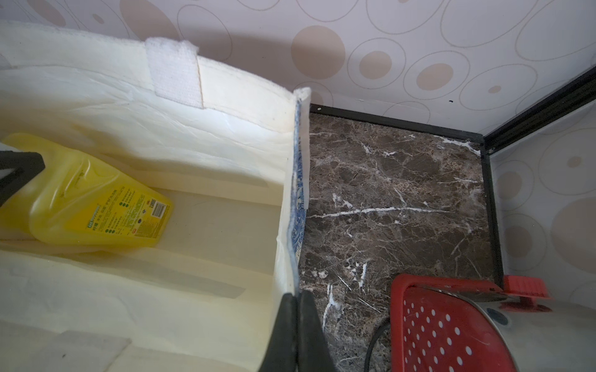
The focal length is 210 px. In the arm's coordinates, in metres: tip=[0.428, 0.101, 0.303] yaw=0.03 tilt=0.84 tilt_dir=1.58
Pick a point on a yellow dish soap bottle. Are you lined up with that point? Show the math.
Yellow dish soap bottle: pixel (81, 203)
Spot straight below the gripper: (294, 281)
Error right in the picture ≈ -0.227 m
Error up in the picture ≈ 0.075 m
Picture right, in the arm's axes = (cos(yaw), sin(yaw)) = (cos(0.03), sin(0.03)) = (1.000, 0.030)
Picture up, in the arm's axes = (-sin(yaw), cos(yaw)) = (-0.030, 1.000)
Move = error right × picture right + error up × picture up = -0.227 × (1.000, 0.030) + 0.075 × (-0.030, 1.000) = (-0.229, 0.068) m
Target = tip + move = (0.428, 0.101) + (-0.229, 0.068) = (0.199, 0.169) m
Distance to move = √((-0.229)² + 0.068²) = 0.239 m
Lined up (within 0.02 m)? 0.239 ≥ 0.02, so no
